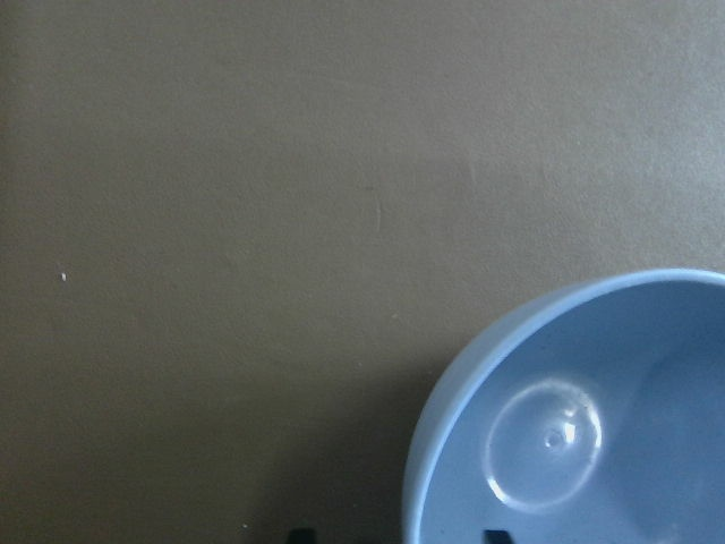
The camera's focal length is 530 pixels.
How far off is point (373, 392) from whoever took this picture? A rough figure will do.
18 centimetres
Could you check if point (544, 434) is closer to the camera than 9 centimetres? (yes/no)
No
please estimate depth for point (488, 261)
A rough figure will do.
18 centimetres
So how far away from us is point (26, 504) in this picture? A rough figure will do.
16 centimetres
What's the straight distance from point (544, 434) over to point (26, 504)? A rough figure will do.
17 centimetres
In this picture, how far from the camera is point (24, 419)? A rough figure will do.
16 centimetres
